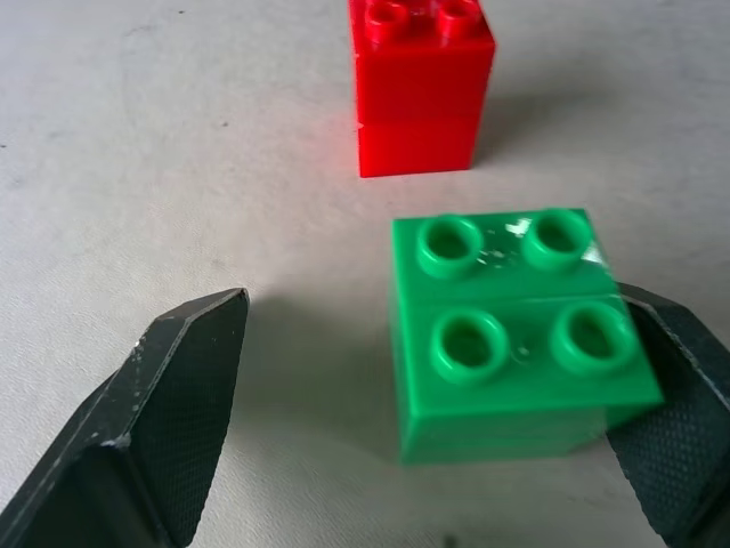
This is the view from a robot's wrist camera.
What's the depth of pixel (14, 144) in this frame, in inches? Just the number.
5.4
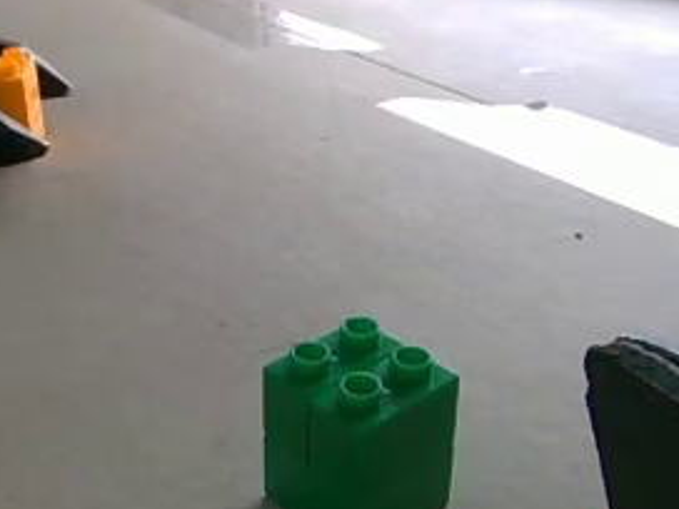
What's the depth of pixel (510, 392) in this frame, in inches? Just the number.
10.7
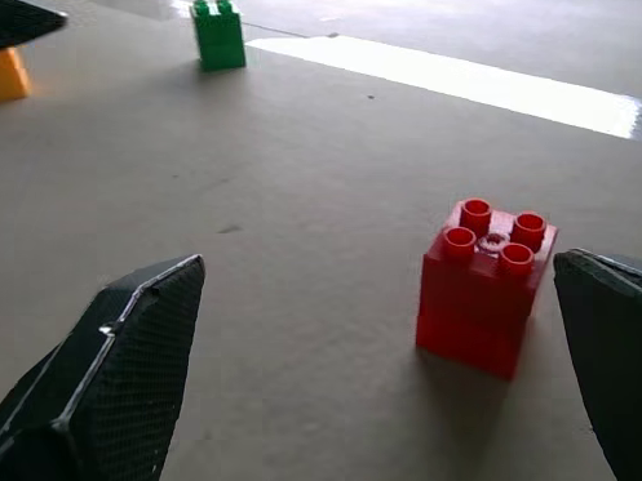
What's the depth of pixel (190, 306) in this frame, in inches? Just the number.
3.7
